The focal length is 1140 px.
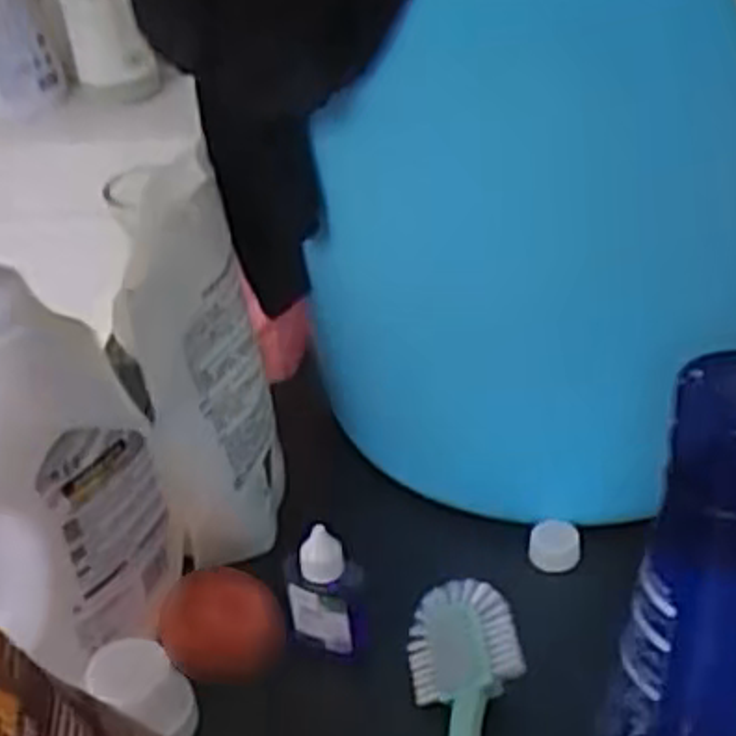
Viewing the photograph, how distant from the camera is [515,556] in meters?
0.692

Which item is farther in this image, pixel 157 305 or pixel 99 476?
pixel 157 305

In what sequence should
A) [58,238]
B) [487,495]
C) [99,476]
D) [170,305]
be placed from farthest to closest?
[58,238]
[487,495]
[170,305]
[99,476]

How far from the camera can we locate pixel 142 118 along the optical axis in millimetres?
933

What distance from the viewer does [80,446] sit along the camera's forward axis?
53.9 centimetres

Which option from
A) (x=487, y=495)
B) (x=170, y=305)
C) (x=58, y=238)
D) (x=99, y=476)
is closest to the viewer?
(x=99, y=476)

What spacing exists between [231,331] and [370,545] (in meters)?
0.189

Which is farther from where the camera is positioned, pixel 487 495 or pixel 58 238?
pixel 58 238

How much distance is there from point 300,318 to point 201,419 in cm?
18.3

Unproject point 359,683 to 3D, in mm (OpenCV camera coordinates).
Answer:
(-5, 193, 681)

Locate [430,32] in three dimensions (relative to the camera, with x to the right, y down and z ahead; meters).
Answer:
(0.026, -0.141, 0.496)

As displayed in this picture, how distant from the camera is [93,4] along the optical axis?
0.878 meters

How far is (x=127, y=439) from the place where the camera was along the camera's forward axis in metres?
0.566

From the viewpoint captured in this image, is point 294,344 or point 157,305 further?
point 294,344

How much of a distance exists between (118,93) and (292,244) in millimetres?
380

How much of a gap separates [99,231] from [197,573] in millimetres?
386

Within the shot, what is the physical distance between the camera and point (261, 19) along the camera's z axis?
1.728 feet

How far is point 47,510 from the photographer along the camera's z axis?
0.534m

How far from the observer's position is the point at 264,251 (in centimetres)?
65.9

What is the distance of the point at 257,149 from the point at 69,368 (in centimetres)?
14.3

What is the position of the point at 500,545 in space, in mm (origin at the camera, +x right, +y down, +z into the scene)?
(82, 110, 697)

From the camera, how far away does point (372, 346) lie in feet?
2.318

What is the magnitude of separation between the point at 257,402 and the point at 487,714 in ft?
0.723
